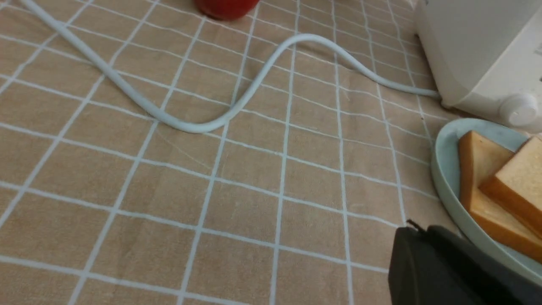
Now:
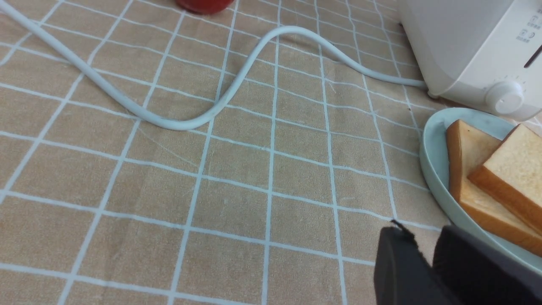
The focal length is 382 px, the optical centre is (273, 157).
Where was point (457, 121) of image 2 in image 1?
[470, 131]
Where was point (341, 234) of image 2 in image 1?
[350, 240]
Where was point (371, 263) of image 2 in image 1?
[380, 269]
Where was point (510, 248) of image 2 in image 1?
[520, 261]
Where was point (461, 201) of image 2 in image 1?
[472, 210]
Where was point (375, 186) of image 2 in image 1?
[385, 194]
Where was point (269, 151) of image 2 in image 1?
[282, 155]
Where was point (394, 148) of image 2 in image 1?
[406, 156]
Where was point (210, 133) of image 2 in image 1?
[225, 137]
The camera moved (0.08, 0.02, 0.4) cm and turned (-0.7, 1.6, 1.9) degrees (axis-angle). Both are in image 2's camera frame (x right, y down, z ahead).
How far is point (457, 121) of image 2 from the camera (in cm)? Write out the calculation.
Match in image 1: (470, 131)
Lens distortion: small
Without the rotation = (470, 131) rotated by (0.7, -1.6, -1.9) degrees = (456, 120)
Parallax in x = 456 - 457 = -1 px, too small to triangulate
Estimated depth ≈ 34.8 cm
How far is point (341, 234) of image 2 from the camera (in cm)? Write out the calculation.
Match in image 1: (350, 240)
Lens distortion: small
Without the rotation = (350, 240) rotated by (0.7, -1.6, -1.9) degrees = (341, 232)
Parallax in y = 232 - 234 = -2 px, too small to triangulate
Estimated depth ≈ 25.7 cm
